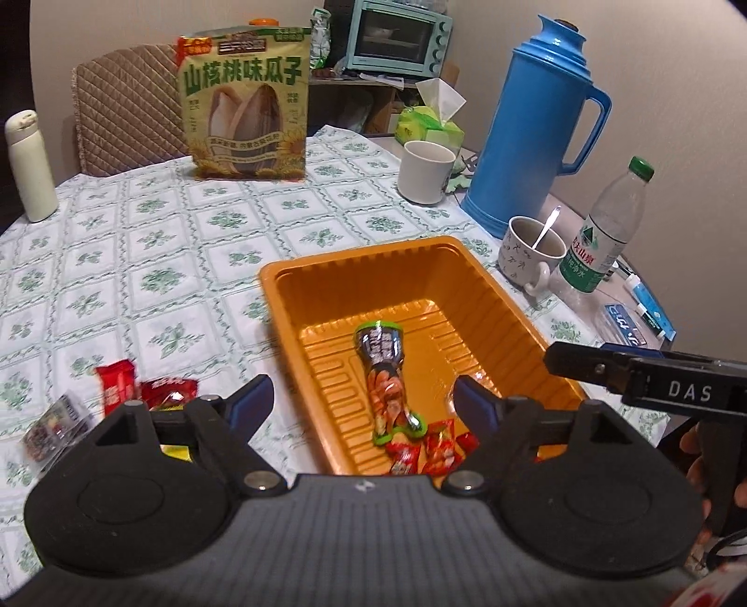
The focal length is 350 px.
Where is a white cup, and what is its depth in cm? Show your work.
Position in the image: (426, 165)
Opposite edges: (399, 167), (449, 177)
Apparent span = sqrt((449 - 399)**2 + (177 - 167)**2) = 51 px
Real span ~ 7.8 cm
Depth = focal length * real span / apparent span = 350 * 7.8 / 51 = 53.5 cm
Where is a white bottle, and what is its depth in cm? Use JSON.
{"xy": [616, 215], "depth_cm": 32.6}
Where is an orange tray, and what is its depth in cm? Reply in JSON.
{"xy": [462, 325], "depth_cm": 35.3}
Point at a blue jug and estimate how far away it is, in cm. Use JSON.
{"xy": [548, 85], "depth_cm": 35.3}
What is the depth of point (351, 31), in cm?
95.6
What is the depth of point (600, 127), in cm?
38.0
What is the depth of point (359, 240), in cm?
44.6
